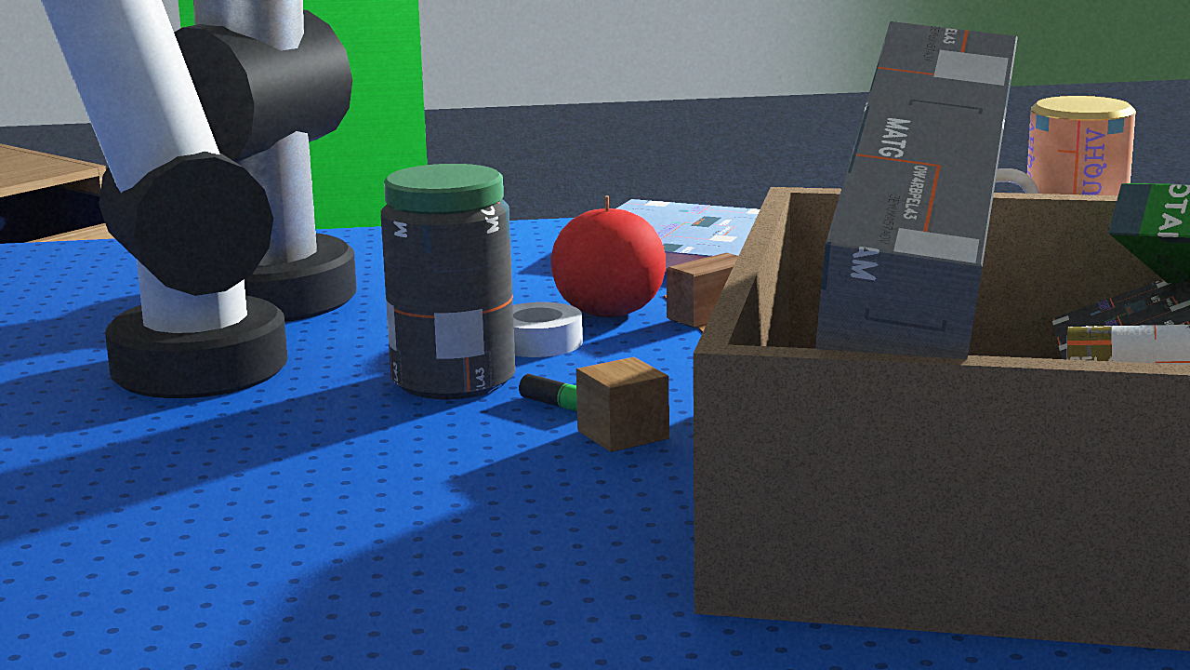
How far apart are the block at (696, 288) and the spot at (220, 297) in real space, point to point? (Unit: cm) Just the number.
30.5

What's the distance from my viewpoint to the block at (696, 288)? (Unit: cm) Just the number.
112.9

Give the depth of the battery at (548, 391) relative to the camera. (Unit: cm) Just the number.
100.1

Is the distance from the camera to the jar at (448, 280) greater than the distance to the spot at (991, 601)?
yes

